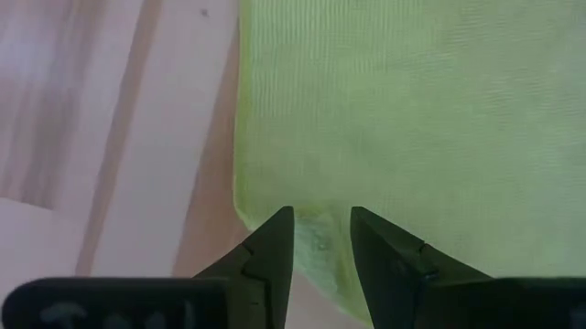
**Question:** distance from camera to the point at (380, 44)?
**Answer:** 5.1in.

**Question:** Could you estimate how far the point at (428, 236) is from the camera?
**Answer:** 5.1in.

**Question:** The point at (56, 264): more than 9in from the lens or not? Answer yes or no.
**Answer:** No.

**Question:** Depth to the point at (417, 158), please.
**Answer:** 5.1in.

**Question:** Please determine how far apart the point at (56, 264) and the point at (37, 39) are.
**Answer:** 4.1in.

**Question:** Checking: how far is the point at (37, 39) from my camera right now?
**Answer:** 5.3in.

